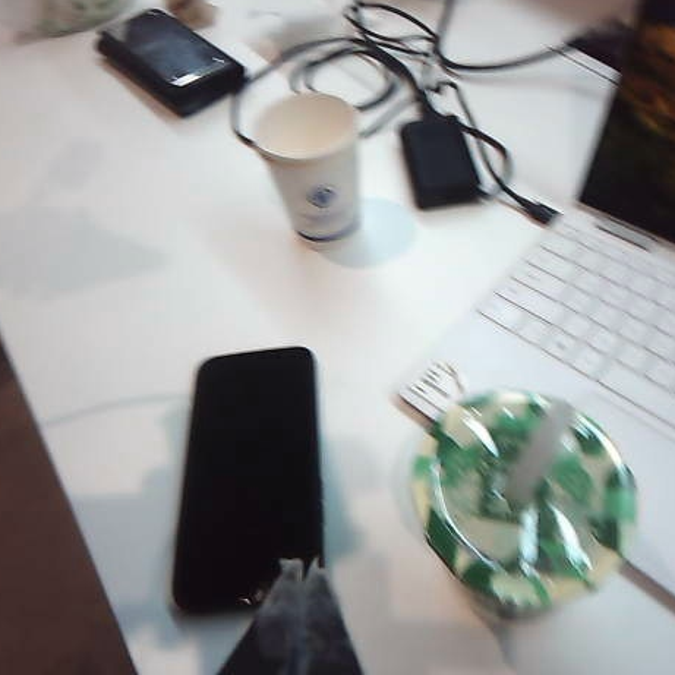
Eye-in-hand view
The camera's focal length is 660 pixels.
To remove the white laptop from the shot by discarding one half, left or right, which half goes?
right
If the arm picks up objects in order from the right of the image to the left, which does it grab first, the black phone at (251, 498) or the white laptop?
the white laptop
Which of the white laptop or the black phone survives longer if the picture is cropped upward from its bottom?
the white laptop
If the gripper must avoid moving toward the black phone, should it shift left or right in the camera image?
right
